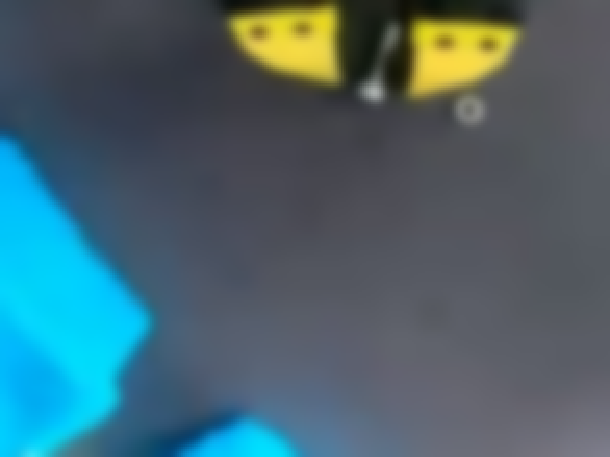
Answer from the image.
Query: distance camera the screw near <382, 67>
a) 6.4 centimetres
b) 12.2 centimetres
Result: b
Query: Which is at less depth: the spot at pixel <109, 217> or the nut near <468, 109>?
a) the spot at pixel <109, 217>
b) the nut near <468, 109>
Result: b
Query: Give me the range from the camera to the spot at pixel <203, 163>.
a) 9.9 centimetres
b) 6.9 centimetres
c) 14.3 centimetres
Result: c
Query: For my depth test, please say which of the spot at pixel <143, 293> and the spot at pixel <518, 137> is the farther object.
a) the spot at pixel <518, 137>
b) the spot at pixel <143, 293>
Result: b
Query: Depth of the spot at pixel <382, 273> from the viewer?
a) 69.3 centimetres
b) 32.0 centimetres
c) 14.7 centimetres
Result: c
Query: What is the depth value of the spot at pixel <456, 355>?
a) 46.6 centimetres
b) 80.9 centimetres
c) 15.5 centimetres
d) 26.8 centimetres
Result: c
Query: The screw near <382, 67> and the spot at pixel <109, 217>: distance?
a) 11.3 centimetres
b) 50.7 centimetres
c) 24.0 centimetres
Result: a
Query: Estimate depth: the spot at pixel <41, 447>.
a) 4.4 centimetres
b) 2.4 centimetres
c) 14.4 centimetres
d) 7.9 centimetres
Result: c
